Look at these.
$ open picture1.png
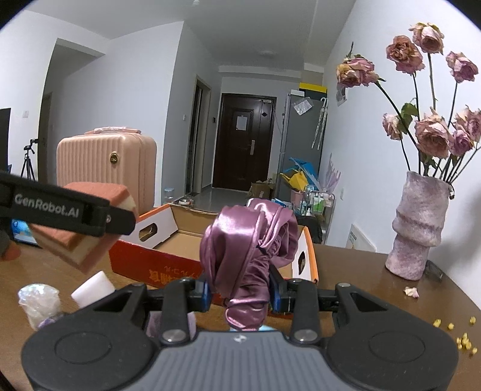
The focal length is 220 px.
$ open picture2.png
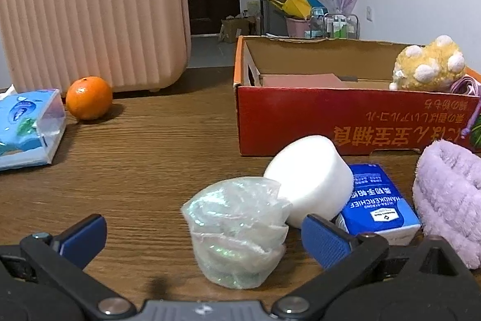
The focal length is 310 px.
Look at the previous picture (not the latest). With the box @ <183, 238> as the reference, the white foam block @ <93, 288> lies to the left in the picture.
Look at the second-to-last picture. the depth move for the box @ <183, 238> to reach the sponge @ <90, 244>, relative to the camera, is closer
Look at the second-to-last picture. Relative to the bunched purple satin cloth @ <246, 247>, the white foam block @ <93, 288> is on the left in the image.
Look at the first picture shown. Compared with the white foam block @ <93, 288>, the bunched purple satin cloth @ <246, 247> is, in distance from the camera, closer.
